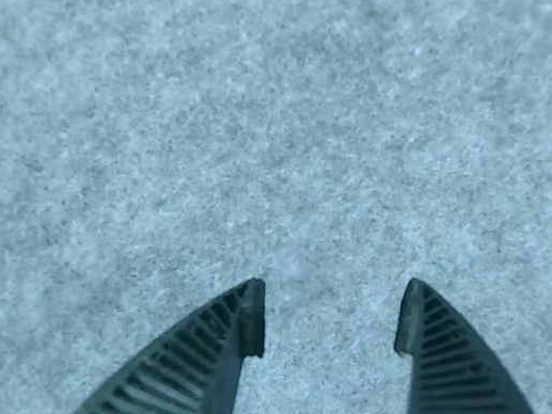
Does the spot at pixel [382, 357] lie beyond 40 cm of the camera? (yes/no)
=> No
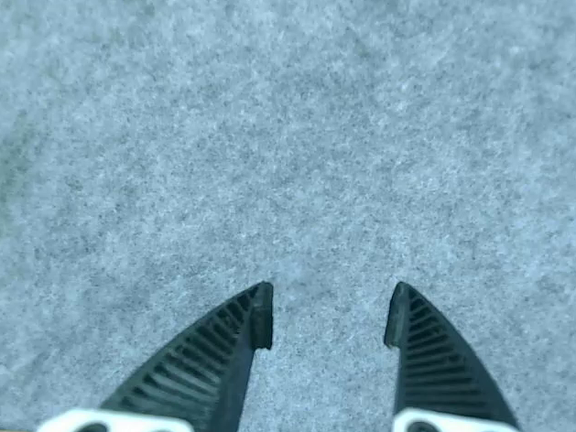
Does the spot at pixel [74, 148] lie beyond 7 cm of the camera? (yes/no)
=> Yes
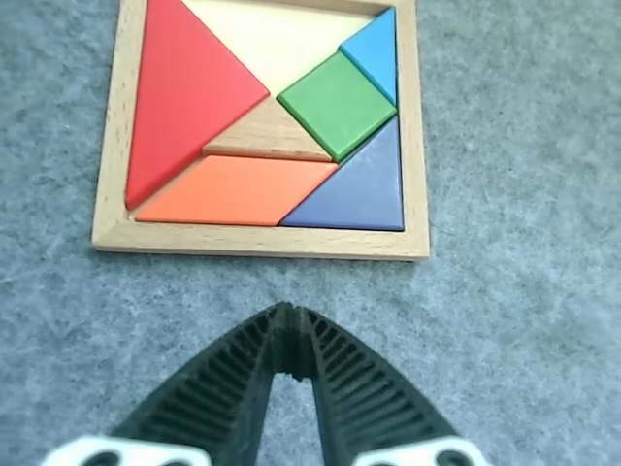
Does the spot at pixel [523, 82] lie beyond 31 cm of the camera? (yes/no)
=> No
